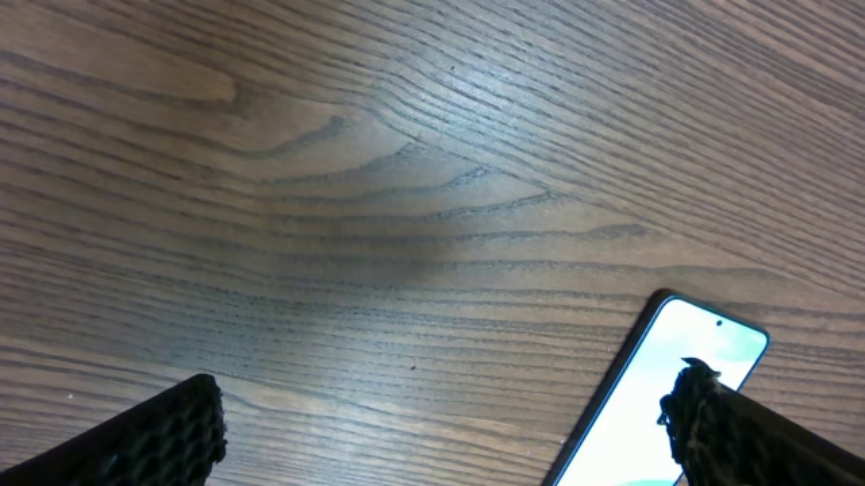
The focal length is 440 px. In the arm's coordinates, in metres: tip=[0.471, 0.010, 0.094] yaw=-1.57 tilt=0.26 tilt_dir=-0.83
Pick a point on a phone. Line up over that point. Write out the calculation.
Phone: at (616, 454)
Where the gripper would land: (387, 258)
Offset right in the image ≈ 0.123 m
Offset up in the image ≈ -0.118 m
Image right, in the arm's axes = (cos(yaw), sin(yaw)) = (cos(-1.57), sin(-1.57)) = (0.001, -1.000)
Image up, in the arm's axes = (-sin(yaw), cos(yaw)) = (1.000, 0.001)
Move = offset right * image right + offset up * image up = 0.123 * (0.001, -1.000) + (-0.118) * (1.000, 0.001) = (-0.118, -0.123) m
Goal = tip + move = (0.471, 0.010) + (-0.118, -0.123) = (0.353, -0.113) m
Length of the move = sqrt((-0.118)^2 + (-0.123)^2) = 0.170 m
Already lined up (within 0.02 m)? 0.170 >= 0.02, so no
